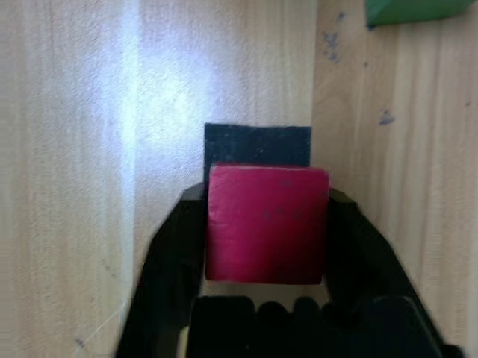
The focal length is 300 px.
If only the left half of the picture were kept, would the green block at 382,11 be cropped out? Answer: yes
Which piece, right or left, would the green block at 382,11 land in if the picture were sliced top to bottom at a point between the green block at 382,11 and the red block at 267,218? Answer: right
